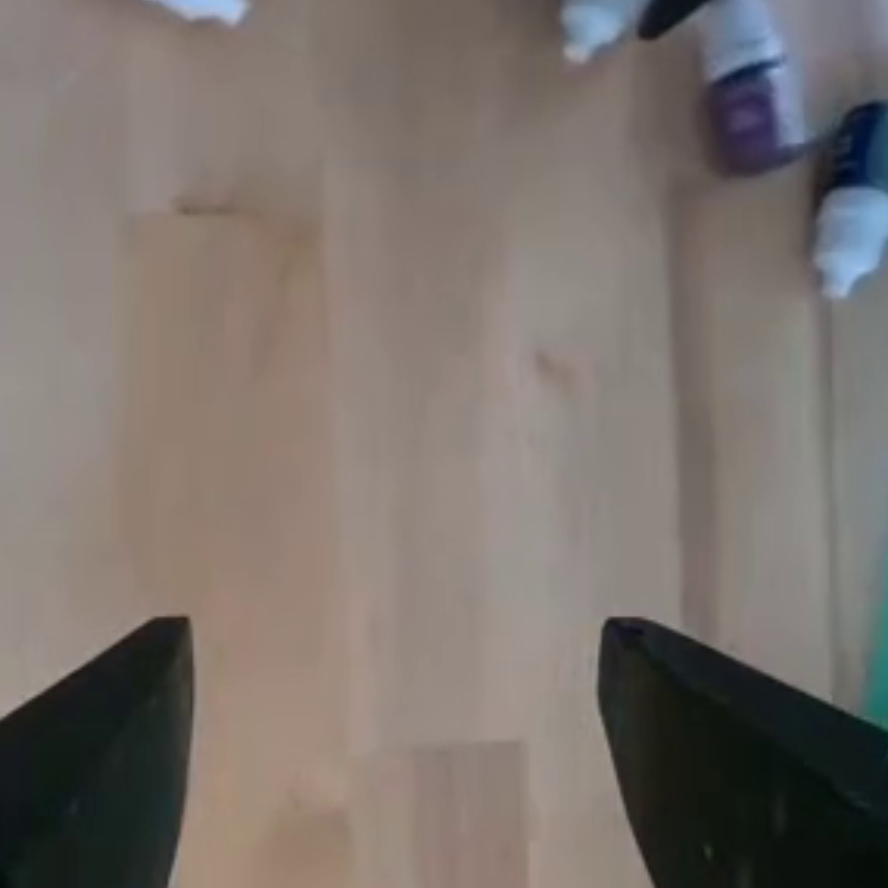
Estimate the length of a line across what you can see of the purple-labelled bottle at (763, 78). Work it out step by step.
Physical size ≈ 2.0 cm
Endpoints: (709, 87), (796, 74)
Size in pixels = √((796 - 709)² + (87 - 74)²) = 88 px
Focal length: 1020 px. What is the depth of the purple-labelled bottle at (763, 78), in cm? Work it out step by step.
Depth = focal length × physical size / size in pixels = 1020 × 2.0 / 88 = 23.2 cm
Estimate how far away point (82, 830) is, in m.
0.07
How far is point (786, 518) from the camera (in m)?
0.26
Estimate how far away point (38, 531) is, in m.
0.21
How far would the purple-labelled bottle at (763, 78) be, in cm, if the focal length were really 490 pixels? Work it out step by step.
Depth = focal length × physical size / size in pixels = 490 × 2.0 / 88 = 11.1 cm
